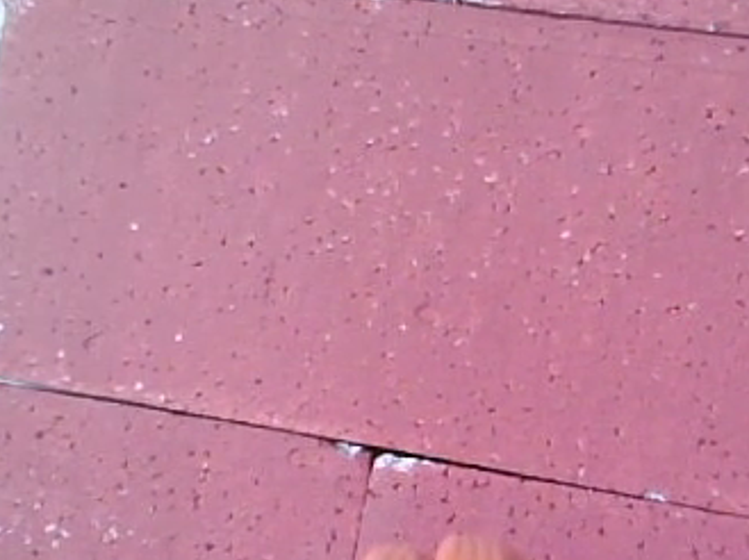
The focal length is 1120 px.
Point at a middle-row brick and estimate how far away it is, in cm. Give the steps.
Pixel: (429, 240)
Edge pixels: (375, 439), (440, 7)
Span in pixels = sqrt((440 - 375)**2 + (439 - 7)**2) = 437 px
Actual span ~ 11.6 cm
Depth = focal length * actual span / span in pixels = 1120 * 11.6 / 437 = 29.7 cm
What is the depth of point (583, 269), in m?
0.28
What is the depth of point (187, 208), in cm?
30.2
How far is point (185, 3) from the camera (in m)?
0.31
